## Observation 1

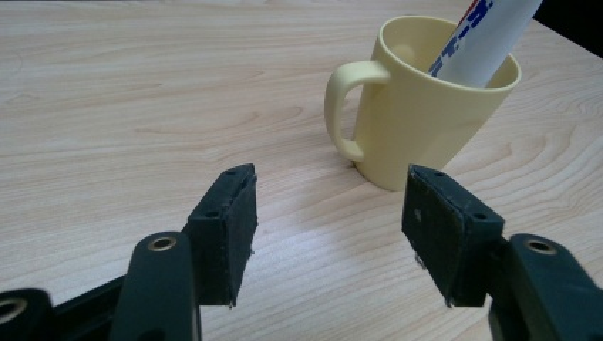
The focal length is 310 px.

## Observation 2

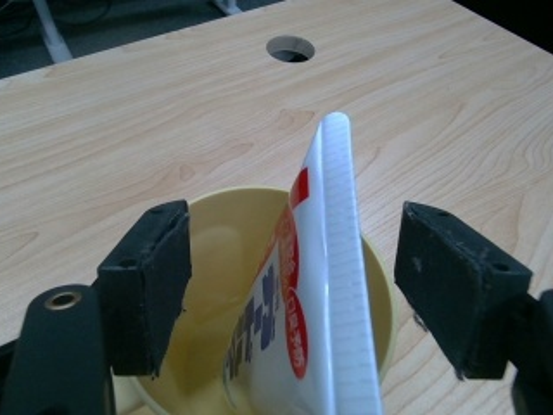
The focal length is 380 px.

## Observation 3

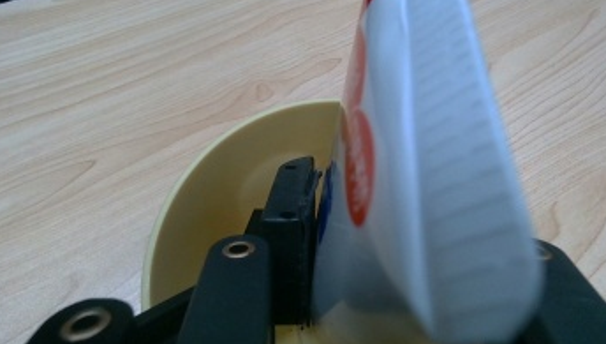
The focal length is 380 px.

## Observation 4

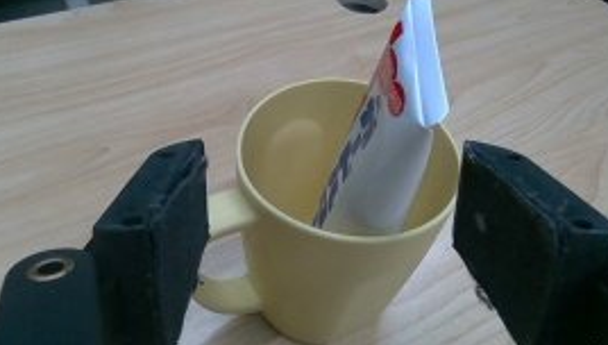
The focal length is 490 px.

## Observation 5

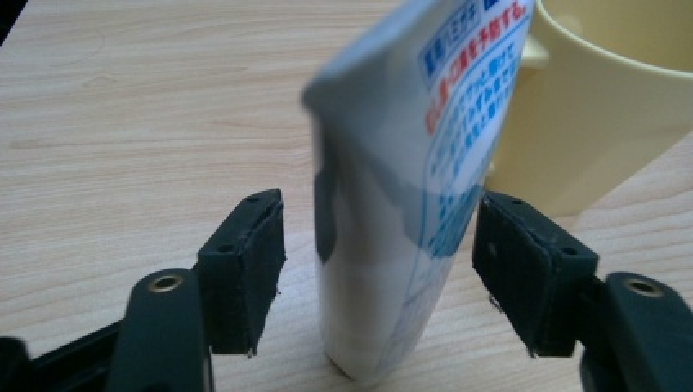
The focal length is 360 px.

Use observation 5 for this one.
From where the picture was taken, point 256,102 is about 250 mm away.
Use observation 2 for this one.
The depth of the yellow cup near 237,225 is 157 mm.
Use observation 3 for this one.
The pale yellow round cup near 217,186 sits 94 mm from the camera.
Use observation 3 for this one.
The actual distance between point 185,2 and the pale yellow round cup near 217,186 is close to 245 mm.
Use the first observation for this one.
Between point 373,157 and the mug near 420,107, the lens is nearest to the mug near 420,107.
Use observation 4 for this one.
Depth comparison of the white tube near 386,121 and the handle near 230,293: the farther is the handle.
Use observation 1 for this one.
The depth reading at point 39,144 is 219 mm.
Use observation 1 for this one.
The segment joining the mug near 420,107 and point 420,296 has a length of 115 mm.
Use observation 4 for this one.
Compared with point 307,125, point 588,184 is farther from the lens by 104 mm.
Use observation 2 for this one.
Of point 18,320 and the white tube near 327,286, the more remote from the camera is point 18,320.
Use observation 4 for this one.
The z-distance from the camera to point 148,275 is 71 mm.
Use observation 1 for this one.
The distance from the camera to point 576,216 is 250 mm.
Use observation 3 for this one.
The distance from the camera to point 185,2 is 291 mm.
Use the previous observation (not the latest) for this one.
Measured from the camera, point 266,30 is 417 mm away.
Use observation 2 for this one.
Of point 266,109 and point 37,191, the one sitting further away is point 266,109.
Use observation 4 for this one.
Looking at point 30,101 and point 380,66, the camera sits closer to point 380,66.
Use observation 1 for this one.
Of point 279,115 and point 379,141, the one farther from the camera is point 279,115.
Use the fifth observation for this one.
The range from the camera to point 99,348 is 63 mm.
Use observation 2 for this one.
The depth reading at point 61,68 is 327 mm.
